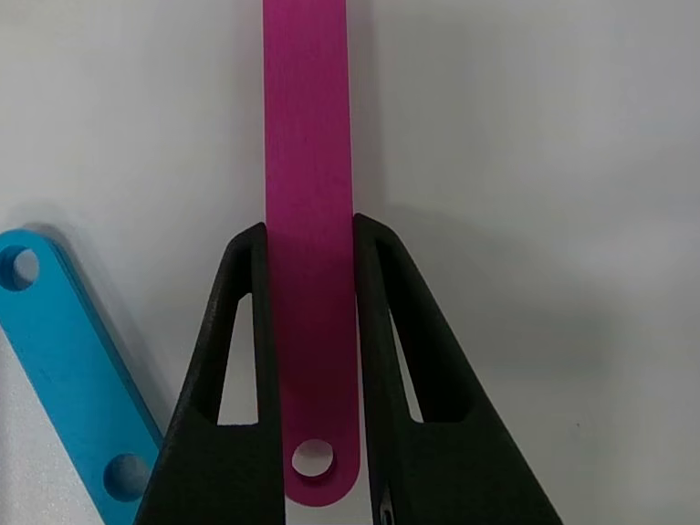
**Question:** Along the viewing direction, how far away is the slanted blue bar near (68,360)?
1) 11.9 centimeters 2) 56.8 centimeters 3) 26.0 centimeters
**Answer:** 1

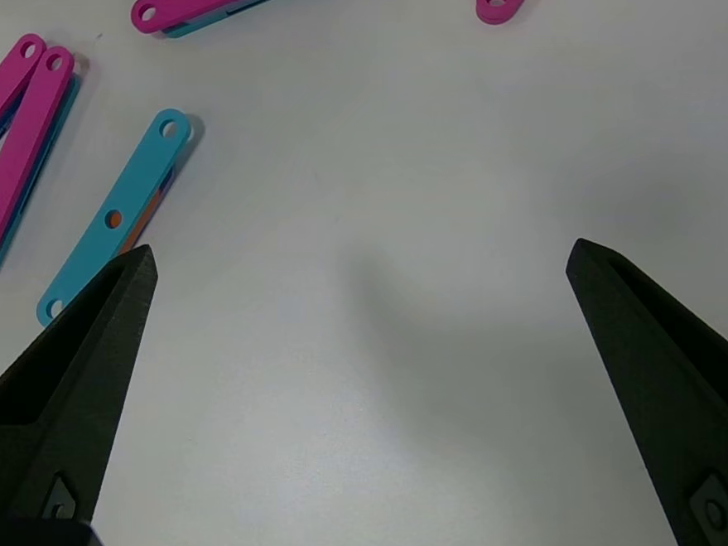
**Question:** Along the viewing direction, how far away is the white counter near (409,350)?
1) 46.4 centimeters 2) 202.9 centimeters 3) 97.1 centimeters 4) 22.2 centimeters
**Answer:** 4

